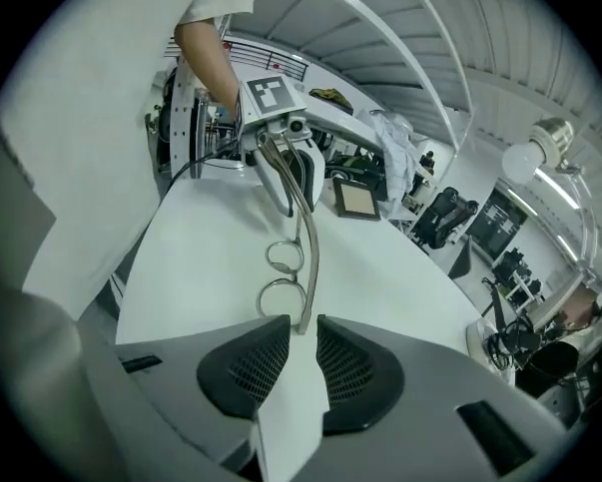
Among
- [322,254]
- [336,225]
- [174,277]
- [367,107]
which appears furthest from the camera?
[367,107]

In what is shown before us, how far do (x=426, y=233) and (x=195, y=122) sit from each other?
2584 mm

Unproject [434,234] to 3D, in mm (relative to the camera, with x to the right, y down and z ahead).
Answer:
(1736, -88, 1567)

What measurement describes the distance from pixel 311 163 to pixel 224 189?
0.227m

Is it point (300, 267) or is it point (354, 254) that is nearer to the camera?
point (300, 267)

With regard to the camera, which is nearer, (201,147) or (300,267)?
(300,267)

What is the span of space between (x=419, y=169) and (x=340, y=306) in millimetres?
1098

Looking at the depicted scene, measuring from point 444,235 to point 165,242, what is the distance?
2440mm

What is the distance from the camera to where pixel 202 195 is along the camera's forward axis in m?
0.279

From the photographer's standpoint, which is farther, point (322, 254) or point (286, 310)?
point (322, 254)

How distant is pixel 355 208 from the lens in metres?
0.384

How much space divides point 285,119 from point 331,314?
0.254 m

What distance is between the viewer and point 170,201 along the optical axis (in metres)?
0.236

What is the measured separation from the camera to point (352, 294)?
195 mm

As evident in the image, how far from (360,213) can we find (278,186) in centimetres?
28.0

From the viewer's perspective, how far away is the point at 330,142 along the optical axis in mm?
1079

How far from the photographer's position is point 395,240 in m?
0.364

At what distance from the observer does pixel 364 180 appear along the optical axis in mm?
906

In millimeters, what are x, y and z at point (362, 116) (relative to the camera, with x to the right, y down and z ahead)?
(265, -544, 514)

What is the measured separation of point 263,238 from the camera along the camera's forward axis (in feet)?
0.772

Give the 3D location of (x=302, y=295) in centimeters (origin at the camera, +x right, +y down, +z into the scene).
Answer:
(0.2, 6.5, 17.3)

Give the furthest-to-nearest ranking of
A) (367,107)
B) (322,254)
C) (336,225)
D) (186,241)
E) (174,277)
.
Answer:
(367,107) → (336,225) → (322,254) → (186,241) → (174,277)

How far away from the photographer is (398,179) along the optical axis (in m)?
0.679
